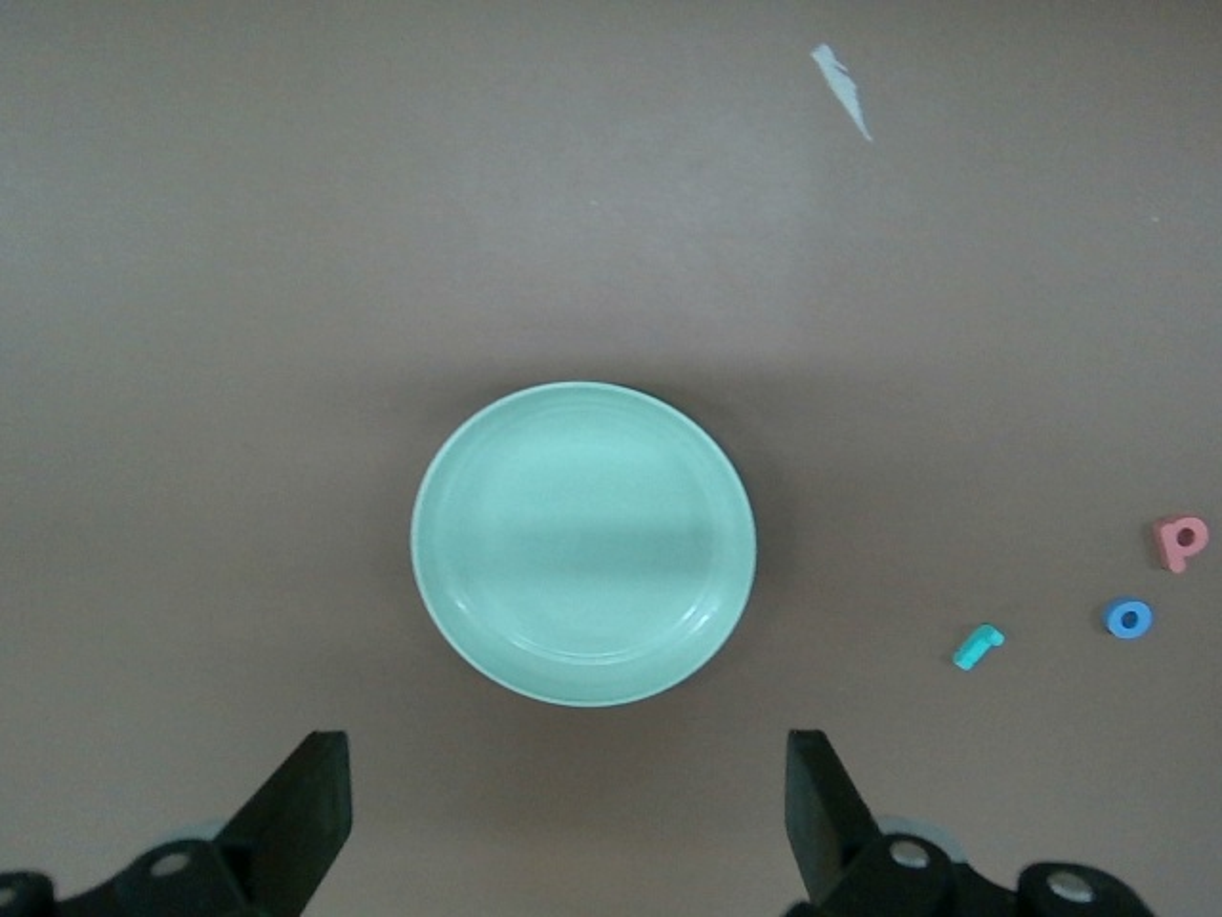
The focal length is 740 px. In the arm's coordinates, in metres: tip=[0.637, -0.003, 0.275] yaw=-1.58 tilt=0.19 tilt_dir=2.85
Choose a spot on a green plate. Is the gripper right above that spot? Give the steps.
Green plate: pixel (583, 526)
Spot straight below the gripper: (623, 447)
Gap right in the image ≈ -0.025 m
Gap up in the image ≈ -0.047 m
Image right, in the arm's axes = (cos(yaw), sin(yaw)) = (cos(-1.58), sin(-1.58)) = (-0.009, -1.000)
Image up, in the arm's axes = (-sin(yaw), cos(yaw)) = (1.000, -0.009)
Move = gap right × image right + gap up × image up = -0.025 × (-0.009, -1.000) + (-0.047) × (1.000, -0.009) = (-0.047, 0.025) m
Target = tip + move = (0.637, -0.003) + (-0.047, 0.025) = (0.590, 0.022) m
Distance to move = √((-0.047)² + 0.025²) = 0.053 m
Lined up (within 0.02 m)? 0.053 ≥ 0.02, so no
